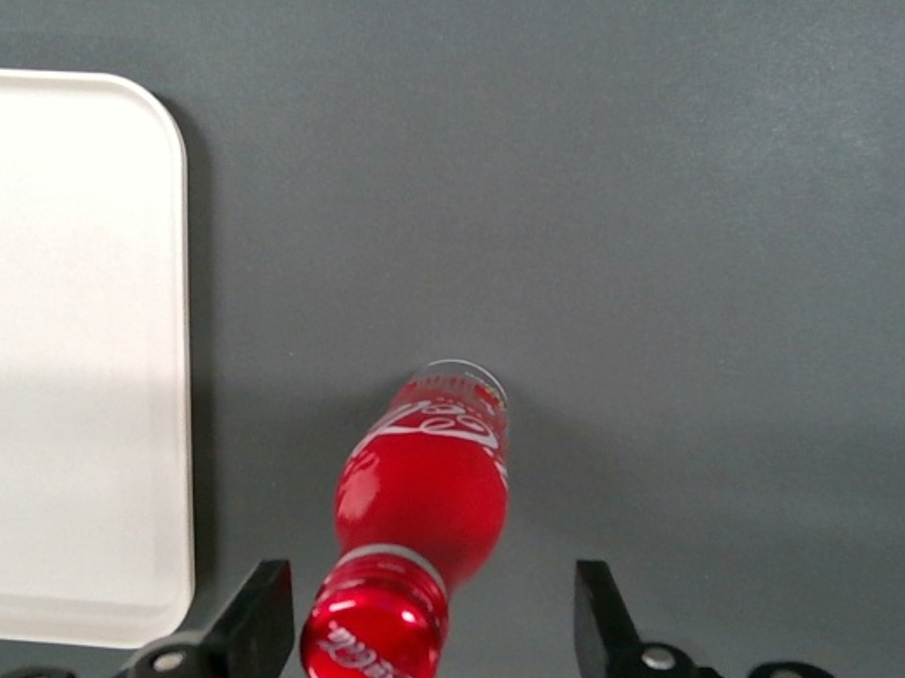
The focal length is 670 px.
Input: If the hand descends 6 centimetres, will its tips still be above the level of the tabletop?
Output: yes
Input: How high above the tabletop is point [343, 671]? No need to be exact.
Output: 19 centimetres
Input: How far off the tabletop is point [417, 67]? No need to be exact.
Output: 0 centimetres
